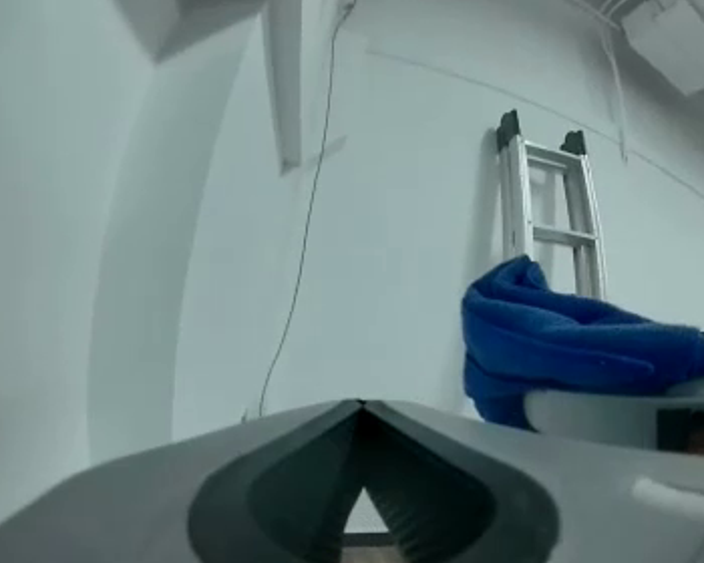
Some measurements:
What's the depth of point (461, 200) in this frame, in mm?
Depth: 1153 mm.
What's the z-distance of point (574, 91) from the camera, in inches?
Estimated at 50.3 in.
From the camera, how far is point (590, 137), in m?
The camera is 1.282 m from point (590, 137).
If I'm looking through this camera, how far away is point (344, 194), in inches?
I'd estimate 42.0 in.
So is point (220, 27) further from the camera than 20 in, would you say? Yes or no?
No.
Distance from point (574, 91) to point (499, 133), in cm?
Best guess: 74.0 cm.
